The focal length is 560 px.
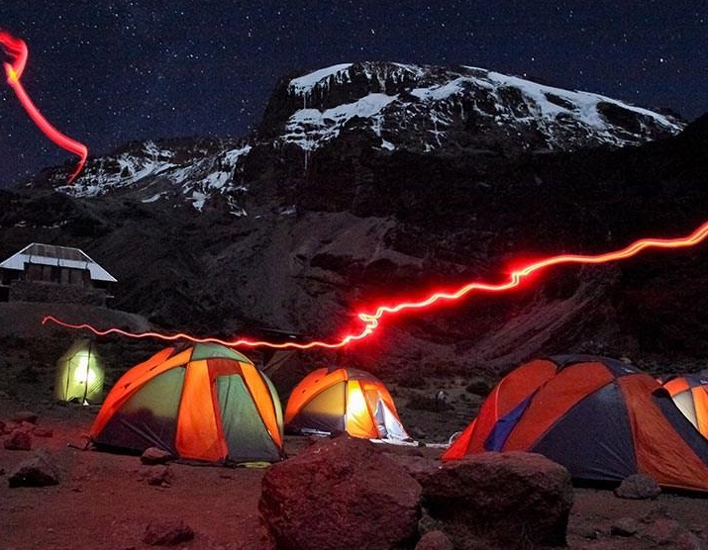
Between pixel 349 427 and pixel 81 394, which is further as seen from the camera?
pixel 81 394

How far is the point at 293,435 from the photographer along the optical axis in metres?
15.0

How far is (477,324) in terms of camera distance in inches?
2479

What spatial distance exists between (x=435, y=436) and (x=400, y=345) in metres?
44.2

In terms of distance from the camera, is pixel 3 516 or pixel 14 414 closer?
pixel 3 516

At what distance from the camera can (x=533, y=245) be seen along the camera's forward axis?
6909cm

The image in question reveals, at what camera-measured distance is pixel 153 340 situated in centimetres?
3874

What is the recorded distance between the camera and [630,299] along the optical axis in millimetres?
45878

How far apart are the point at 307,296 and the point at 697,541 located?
66.9m

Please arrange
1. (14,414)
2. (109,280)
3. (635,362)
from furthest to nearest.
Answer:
(109,280) → (635,362) → (14,414)

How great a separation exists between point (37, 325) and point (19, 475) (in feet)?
123

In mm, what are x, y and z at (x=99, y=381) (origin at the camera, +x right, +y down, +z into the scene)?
(-9257, 3875, 20570)

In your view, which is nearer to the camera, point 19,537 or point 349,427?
point 19,537

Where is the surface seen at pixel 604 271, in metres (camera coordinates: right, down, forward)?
(23.57, -0.32, 53.02)

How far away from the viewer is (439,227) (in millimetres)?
79458

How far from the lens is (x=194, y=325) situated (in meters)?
56.5

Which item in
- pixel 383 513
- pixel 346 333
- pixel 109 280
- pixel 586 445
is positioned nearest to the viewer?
pixel 383 513

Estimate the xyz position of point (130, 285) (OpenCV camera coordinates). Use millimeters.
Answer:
(-27201, 1276, 68514)

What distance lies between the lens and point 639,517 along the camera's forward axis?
6388 mm

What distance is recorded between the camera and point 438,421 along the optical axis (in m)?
20.2

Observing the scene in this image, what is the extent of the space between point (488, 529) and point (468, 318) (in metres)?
60.4

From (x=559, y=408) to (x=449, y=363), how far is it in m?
37.8

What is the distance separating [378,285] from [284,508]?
70400mm
